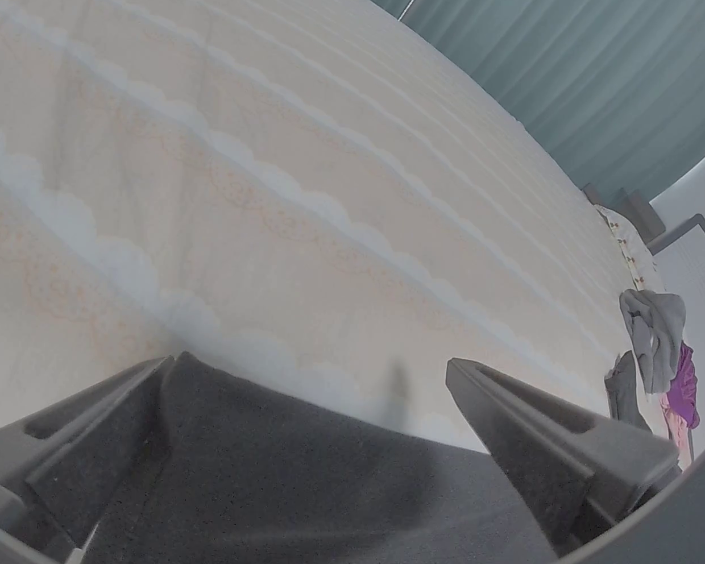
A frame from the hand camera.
At what distance from the camera does the spot at pixel (131, 119) appear? around 0.096 metres
At what distance from the camera does the spot at pixel (357, 237) appear? around 0.147 metres
At what distance from the camera does the spot at pixel (211, 0) appear? around 0.182 metres
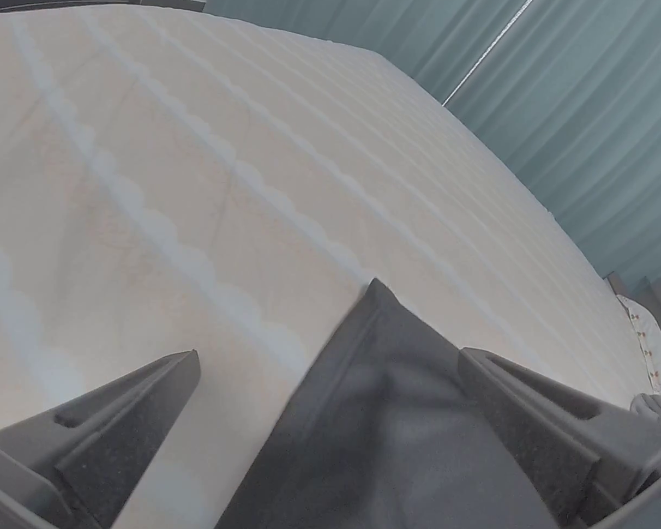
At what distance from the camera does the spot at pixel (237, 230) appear? around 0.156 metres
At what distance from the camera does the spot at pixel (396, 157) appear? around 0.330 metres
At what distance from the camera does the spot at pixel (326, 398) appear? around 0.125 metres
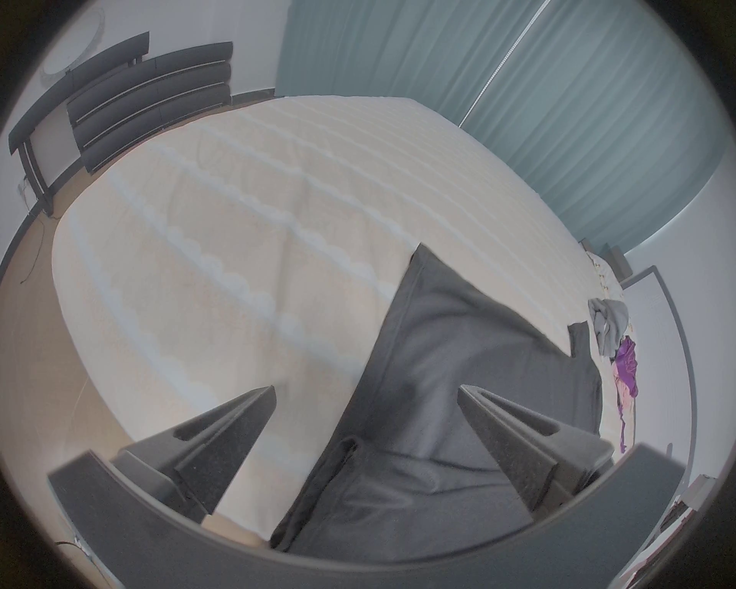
At what distance from the camera does the spot at pixel (469, 316) appear? around 0.196 metres
At what distance from the camera does the spot at pixel (497, 239) appear? around 0.318 metres
At what distance from the camera does the spot at pixel (372, 472) appear? around 0.111 metres
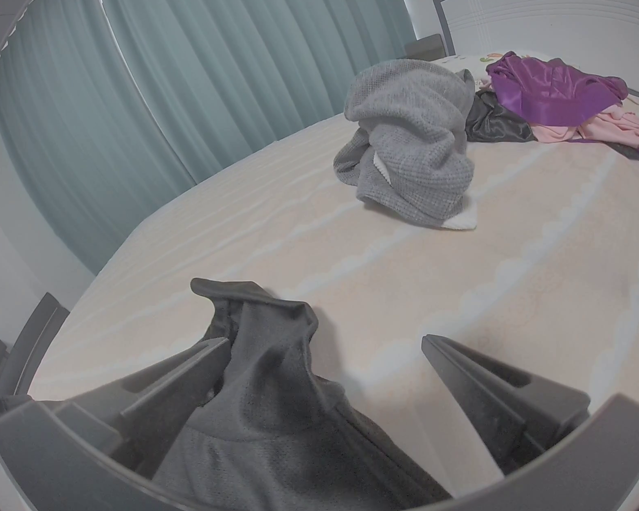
At what distance from the camera does the spot at pixel (293, 135) appear? around 0.828 metres
At what distance from the camera does the spot at pixel (344, 68) appear? around 0.966 metres
At what distance from the camera does the spot at pixel (215, 176) appear? around 0.886 metres
